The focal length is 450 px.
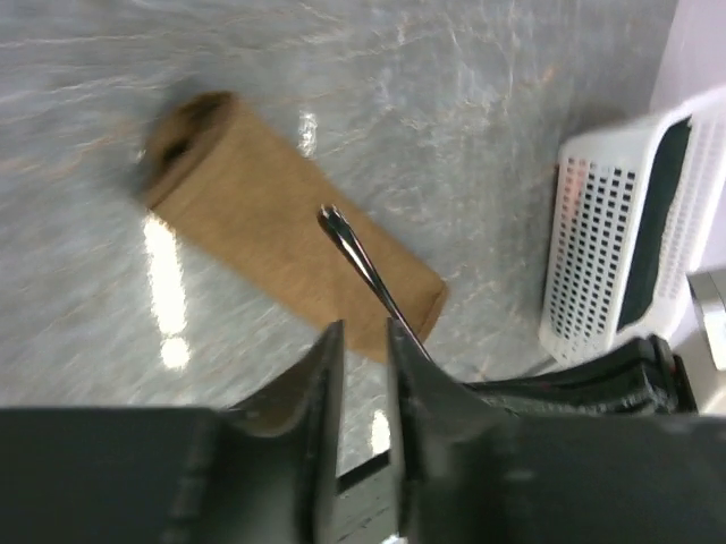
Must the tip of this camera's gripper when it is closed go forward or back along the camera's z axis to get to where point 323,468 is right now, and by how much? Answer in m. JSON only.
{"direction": "back", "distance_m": 0.070}

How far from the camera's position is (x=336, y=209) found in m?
0.29

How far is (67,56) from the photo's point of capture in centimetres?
19.0

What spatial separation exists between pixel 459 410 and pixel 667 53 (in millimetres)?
693

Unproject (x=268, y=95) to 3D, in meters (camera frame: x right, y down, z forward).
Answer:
(-0.058, -0.102, 0.253)

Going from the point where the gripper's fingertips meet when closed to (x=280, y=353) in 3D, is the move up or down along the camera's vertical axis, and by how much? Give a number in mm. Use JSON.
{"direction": "down", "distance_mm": 39}

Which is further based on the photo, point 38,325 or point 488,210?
point 488,210

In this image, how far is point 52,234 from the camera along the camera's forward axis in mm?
208

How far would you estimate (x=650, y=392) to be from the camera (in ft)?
0.79

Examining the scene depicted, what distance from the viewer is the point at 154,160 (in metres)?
0.22

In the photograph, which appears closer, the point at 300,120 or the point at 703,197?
the point at 300,120

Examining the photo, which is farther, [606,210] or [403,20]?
[606,210]

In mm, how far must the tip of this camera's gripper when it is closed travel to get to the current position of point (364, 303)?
179

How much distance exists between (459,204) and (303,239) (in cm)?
17.4

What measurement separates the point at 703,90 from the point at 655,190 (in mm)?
177

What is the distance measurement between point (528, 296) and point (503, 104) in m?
0.25

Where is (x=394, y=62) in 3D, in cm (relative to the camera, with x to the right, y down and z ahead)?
(1.7, -14.4, 30.1)

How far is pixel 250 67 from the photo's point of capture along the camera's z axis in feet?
0.79

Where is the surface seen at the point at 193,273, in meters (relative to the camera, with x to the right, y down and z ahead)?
(-0.103, 0.000, 0.260)

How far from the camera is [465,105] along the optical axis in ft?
1.18

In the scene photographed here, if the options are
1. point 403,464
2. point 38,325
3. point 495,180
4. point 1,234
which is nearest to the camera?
point 403,464

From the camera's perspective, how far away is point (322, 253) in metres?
0.30

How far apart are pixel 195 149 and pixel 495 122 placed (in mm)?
275

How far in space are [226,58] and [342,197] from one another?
0.10m

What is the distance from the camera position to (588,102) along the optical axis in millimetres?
485

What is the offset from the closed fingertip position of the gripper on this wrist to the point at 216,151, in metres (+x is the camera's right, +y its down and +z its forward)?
(-0.072, -0.077, 0.063)

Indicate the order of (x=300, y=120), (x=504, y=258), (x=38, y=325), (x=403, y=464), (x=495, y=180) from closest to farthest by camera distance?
(x=403, y=464), (x=38, y=325), (x=300, y=120), (x=495, y=180), (x=504, y=258)
